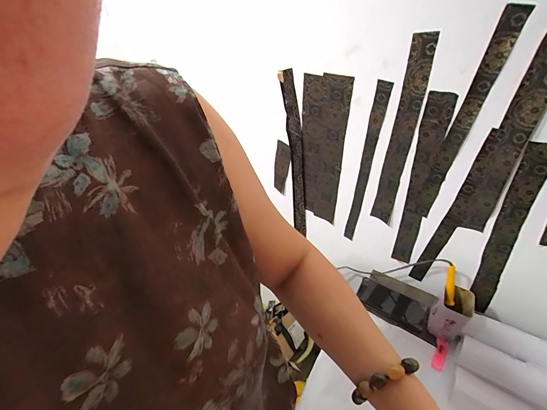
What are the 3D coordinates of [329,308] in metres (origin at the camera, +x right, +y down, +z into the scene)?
(0.064, 0.118, 0.336)

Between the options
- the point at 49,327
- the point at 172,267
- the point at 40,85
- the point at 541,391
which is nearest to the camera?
the point at 40,85

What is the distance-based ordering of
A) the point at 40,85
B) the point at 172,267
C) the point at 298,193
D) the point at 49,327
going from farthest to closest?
the point at 298,193
the point at 172,267
the point at 49,327
the point at 40,85

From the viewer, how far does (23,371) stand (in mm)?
128

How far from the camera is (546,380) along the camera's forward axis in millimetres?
577

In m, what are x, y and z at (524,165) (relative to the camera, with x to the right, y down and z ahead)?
(0.438, -0.069, 0.515)

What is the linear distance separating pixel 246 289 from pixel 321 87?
0.537 meters

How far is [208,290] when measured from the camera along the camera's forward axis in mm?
214

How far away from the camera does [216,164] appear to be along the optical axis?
0.790 ft

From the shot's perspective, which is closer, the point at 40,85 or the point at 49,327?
the point at 40,85

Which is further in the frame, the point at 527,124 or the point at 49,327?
the point at 527,124

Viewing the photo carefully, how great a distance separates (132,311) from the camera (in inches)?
6.68

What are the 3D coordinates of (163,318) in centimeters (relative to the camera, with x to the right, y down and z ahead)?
(-6.8, 7.0, 18.2)

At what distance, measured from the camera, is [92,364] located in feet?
0.505

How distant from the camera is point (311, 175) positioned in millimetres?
806

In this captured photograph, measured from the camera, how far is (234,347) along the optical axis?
0.715 ft

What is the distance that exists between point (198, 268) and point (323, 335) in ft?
0.649

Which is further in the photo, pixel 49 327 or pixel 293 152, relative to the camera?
pixel 293 152

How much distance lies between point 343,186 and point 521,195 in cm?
35.7

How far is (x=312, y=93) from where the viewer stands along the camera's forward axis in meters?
0.673

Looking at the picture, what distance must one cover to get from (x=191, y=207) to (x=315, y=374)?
1.836 feet

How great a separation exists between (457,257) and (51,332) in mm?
774

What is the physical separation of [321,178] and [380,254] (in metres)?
0.268
